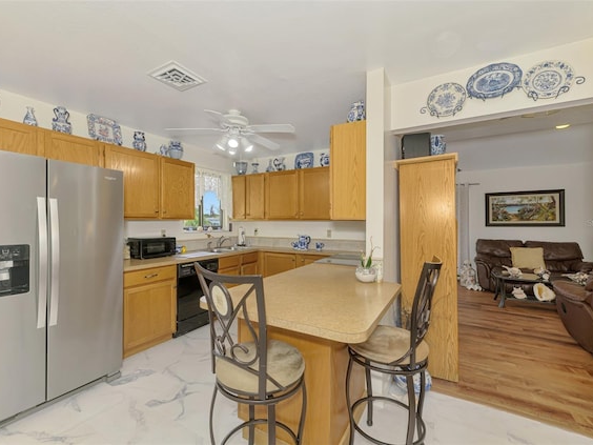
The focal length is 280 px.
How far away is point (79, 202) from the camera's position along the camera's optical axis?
2.12 meters

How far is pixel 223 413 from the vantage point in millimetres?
1961

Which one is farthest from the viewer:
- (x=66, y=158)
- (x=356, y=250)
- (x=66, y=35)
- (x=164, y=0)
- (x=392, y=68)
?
(x=356, y=250)

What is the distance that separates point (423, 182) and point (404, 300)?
3.47 feet

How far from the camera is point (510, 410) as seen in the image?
207 cm

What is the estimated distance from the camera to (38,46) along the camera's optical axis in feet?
5.95

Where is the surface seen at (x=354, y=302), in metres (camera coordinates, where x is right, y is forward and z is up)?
(0.32, 1.53, -0.44)

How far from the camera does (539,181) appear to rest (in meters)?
5.83

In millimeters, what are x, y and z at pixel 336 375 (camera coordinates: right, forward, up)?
(226, 1568, -860)

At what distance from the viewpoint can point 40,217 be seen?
1.89m

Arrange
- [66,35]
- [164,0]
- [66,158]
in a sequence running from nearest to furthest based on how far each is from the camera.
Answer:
[164,0]
[66,35]
[66,158]

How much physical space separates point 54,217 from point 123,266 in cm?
77

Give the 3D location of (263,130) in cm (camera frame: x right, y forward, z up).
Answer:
(-31, 259, 86)

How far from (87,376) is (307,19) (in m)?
3.04

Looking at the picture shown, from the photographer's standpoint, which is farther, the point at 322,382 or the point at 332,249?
the point at 332,249

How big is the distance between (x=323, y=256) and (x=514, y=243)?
4.36 meters

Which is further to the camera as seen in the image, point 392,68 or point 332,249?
point 332,249

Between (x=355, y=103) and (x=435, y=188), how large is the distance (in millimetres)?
1010

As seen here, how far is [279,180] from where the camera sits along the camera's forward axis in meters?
4.58

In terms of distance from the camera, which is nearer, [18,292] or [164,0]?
[164,0]

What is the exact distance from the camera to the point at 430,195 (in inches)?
96.5

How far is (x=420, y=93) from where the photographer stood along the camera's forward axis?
235 cm

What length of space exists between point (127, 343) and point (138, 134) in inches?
95.4
